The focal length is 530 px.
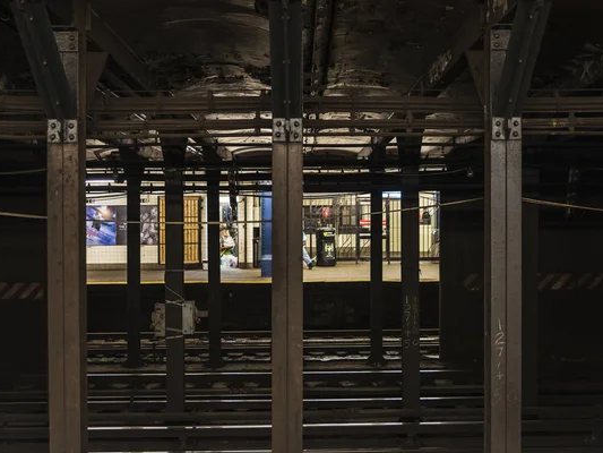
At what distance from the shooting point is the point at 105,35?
3.45 meters

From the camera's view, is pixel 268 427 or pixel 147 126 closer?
pixel 147 126

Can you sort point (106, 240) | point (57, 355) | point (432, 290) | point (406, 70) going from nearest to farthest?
1. point (57, 355)
2. point (406, 70)
3. point (432, 290)
4. point (106, 240)

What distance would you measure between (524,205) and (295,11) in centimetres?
345

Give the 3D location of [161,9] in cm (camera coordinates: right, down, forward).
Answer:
(-89, -137, 340)

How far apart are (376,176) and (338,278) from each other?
5.67 meters

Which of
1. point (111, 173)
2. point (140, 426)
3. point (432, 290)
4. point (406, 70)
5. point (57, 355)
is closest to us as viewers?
point (57, 355)

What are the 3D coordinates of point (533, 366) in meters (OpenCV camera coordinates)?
(2.35, 1.42, 5.33)

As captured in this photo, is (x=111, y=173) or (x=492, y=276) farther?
(x=111, y=173)

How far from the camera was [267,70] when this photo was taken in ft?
15.1

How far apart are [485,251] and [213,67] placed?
9.24 feet

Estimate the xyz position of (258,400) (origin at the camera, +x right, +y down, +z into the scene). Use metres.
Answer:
(-0.48, 1.95, 5.99)

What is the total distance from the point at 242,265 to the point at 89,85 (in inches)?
529

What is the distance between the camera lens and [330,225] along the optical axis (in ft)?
54.9

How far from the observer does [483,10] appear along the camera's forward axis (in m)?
3.00

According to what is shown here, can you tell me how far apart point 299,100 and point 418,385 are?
352 centimetres

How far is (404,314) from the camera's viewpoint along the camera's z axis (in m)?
5.41

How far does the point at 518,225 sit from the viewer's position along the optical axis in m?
2.97

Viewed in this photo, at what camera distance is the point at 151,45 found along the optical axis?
4027 millimetres

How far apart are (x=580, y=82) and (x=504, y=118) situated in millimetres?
2067

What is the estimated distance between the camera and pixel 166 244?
5.23 m

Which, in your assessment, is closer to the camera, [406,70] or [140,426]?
[406,70]

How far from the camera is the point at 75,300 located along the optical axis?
9.62 ft
